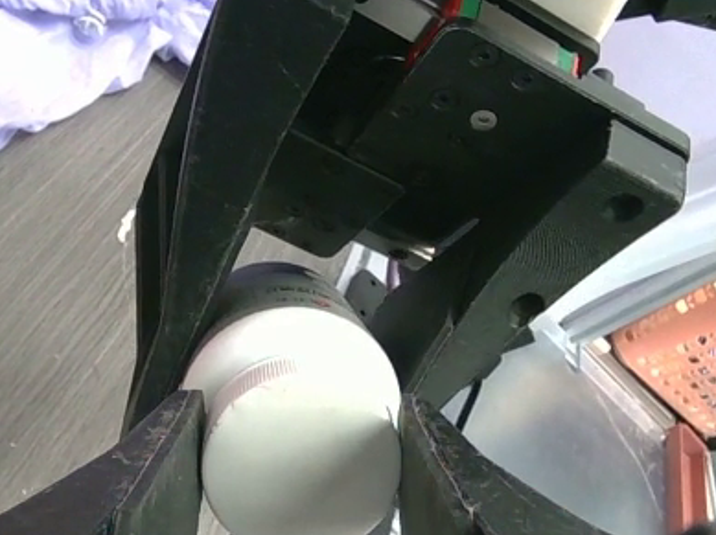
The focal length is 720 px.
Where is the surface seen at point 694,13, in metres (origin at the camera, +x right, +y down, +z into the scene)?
(0.102, -0.077, 0.232)

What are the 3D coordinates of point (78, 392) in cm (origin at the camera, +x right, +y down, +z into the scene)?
(-14.8, 6.6, 36.7)

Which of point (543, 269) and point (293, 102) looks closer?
point (293, 102)

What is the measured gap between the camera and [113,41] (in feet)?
1.642

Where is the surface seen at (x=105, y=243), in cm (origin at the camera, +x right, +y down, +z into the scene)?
(-15.4, -1.5, 43.3)

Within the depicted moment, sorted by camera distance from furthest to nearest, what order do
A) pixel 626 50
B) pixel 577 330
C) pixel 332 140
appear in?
pixel 577 330, pixel 626 50, pixel 332 140

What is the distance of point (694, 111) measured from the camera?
2.192 feet

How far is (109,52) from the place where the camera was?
49.7 cm

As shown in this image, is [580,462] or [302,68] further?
[580,462]

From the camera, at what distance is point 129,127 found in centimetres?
50.2

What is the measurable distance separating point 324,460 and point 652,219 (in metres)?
0.083

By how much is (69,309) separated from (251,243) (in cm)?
16.7

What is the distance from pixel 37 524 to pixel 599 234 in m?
0.124

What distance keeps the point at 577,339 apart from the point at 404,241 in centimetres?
66.1

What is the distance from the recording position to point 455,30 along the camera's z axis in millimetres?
140

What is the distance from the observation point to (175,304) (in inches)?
6.23

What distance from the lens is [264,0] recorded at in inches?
4.99

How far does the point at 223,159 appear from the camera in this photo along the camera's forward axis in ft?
0.485

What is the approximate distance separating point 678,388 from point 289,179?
823 millimetres

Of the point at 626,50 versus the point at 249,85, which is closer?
the point at 249,85

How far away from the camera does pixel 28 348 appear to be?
1.182ft

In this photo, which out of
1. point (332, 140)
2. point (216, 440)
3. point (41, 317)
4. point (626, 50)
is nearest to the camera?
point (216, 440)

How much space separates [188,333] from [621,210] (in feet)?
0.316
